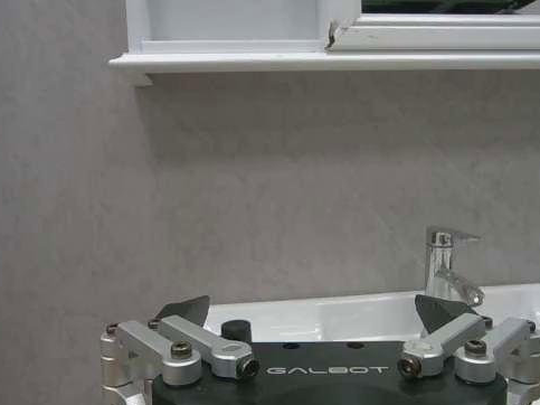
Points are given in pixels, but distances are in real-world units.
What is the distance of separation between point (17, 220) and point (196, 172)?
29.5 centimetres

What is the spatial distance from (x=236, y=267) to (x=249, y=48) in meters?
0.35

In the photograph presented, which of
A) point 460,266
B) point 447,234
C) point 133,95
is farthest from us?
point 460,266

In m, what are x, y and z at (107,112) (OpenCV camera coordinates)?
(-0.258, -0.144, 0.711)

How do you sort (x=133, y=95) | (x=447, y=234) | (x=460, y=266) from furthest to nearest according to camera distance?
1. (x=460, y=266)
2. (x=133, y=95)
3. (x=447, y=234)

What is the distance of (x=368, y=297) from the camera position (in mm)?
748

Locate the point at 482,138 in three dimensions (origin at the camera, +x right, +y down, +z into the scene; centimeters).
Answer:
(37.2, -11.2, 74.9)

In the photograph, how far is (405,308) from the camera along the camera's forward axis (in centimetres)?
73.6

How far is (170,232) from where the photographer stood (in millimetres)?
731

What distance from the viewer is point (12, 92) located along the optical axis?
702mm

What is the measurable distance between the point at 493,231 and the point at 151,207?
0.59 meters

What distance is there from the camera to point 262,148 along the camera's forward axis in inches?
28.64

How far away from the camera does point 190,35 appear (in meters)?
0.71

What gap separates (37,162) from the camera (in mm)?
713

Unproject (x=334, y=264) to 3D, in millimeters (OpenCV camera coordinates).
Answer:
(112, 107, 751)

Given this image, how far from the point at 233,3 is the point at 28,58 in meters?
0.33

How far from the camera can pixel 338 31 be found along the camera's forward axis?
0.61 meters

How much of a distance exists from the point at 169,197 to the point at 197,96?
17.0cm

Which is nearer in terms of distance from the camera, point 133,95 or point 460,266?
point 133,95

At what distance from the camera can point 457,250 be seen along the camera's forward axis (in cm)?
76.1

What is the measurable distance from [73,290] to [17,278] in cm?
9.0

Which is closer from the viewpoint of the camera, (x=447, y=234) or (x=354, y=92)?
(x=447, y=234)

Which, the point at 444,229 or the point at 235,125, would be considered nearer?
the point at 444,229
